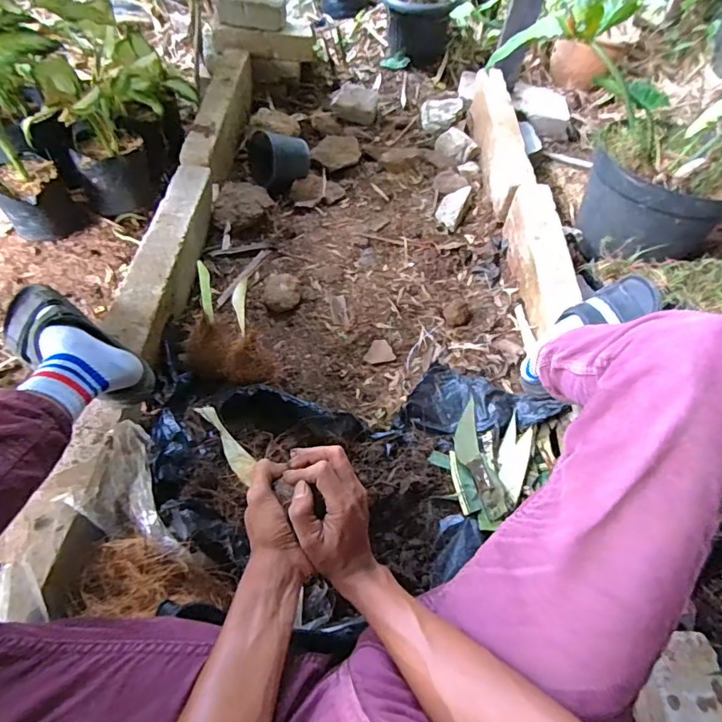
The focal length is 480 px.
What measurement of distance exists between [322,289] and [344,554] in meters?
0.745

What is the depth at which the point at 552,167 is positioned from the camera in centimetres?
163.8

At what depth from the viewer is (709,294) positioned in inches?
43.68

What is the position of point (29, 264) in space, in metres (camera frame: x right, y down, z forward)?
(-0.786, -0.230, 1.150)

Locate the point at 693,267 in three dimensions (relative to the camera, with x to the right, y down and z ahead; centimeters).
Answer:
(80.5, -22.7, 117.4)

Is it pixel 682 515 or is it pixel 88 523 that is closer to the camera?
pixel 682 515

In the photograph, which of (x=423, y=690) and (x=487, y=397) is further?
(x=487, y=397)

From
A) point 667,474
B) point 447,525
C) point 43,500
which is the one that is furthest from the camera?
point 447,525

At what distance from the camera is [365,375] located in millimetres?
991

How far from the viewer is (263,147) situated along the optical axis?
1.273 meters

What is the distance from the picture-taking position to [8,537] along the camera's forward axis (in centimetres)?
59.4

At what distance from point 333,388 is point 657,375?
25.68 inches

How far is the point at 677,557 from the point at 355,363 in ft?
2.301

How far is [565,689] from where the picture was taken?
14.95 inches

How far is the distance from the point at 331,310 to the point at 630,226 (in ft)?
2.466

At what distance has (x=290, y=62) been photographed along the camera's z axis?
157.2 cm

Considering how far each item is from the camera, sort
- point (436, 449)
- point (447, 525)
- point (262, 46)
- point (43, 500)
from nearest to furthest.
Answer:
point (43, 500) → point (447, 525) → point (436, 449) → point (262, 46)

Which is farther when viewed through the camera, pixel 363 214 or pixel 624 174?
pixel 363 214

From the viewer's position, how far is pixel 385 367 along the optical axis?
998 millimetres

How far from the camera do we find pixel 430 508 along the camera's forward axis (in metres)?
0.791

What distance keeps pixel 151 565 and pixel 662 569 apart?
55.9 cm

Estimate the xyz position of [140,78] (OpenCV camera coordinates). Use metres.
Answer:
(-0.619, -0.793, 1.359)

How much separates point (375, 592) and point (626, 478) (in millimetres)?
242
